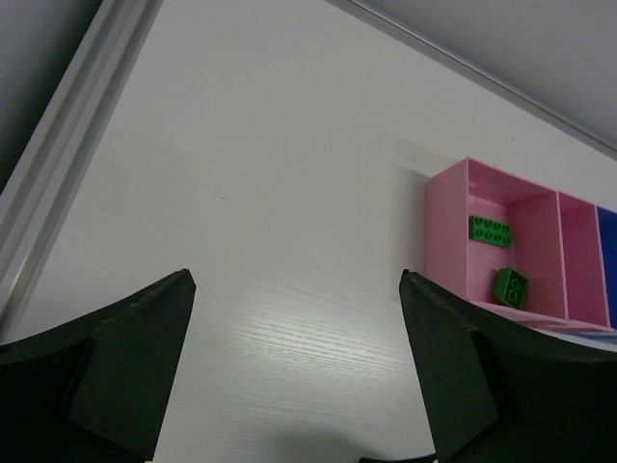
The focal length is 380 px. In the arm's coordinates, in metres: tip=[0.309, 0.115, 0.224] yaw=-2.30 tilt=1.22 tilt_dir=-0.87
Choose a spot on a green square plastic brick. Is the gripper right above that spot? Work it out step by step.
Green square plastic brick: pixel (511, 285)
Going straight down, the gripper lands at: (215, 325)
Gap right in the image ≈ 0.355 m
Gap up in the image ≈ 0.054 m
Image right, in the arm's axes = (cos(yaw), sin(yaw)) = (cos(-2.30), sin(-2.30)) = (-0.666, -0.746)
Image up, in the arm's axes = (-sin(yaw), cos(yaw)) = (0.746, -0.666)
Move = gap right × image right + gap up × image up = 0.355 × (-0.666, -0.746) + 0.054 × (0.746, -0.666) = (-0.196, -0.301) m
New position = tip + move = (0.309, 0.115) + (-0.196, -0.301) = (0.113, -0.186) m
Distance to move = √((-0.196)² + (-0.301)²) = 0.359 m
Lined up (within 0.02 m)? 0.359 ≥ 0.02, so no
